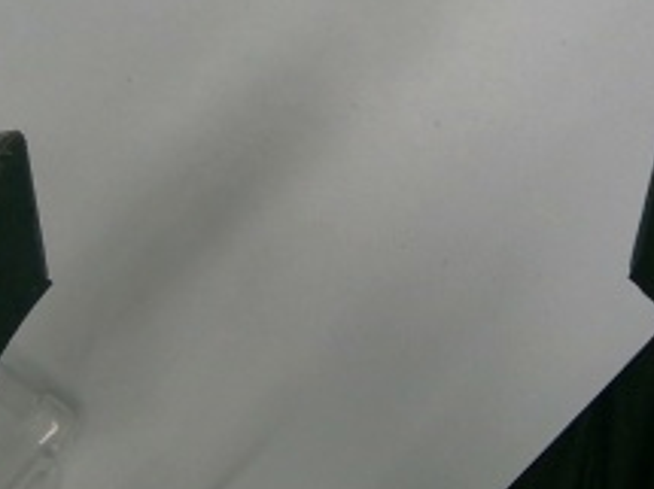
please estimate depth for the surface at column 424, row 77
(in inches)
The depth is 6.6 in.
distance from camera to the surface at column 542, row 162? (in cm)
Somewhere near 18.3 cm.
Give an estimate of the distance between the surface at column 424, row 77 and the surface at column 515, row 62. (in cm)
I get 2.6 cm.
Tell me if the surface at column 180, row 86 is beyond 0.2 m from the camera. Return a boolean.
false
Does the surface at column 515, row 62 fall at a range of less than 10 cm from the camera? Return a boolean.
false
